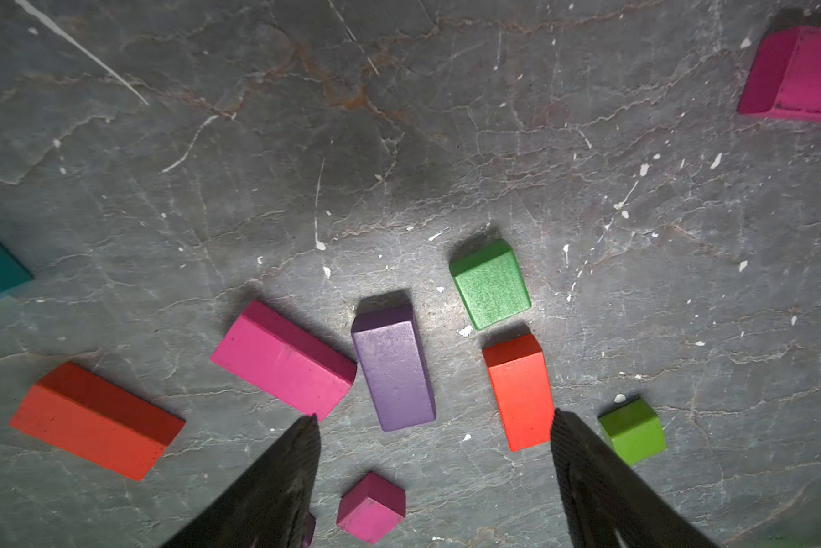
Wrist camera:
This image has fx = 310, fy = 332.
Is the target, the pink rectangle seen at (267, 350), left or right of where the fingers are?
left
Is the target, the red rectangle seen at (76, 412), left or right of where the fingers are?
left
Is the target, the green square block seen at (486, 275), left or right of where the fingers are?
right
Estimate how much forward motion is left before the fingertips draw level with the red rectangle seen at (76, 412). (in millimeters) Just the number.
34
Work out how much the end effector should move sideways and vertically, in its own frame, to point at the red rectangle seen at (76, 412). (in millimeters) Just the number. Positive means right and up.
[-164, -32]
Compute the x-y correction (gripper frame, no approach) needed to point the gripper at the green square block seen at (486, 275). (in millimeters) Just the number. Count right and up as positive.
[23, 22]
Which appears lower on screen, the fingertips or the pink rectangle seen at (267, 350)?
the fingertips
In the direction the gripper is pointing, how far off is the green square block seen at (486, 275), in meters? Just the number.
0.057
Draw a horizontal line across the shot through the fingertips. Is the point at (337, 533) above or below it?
below
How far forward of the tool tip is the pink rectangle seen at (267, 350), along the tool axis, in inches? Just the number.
1.7
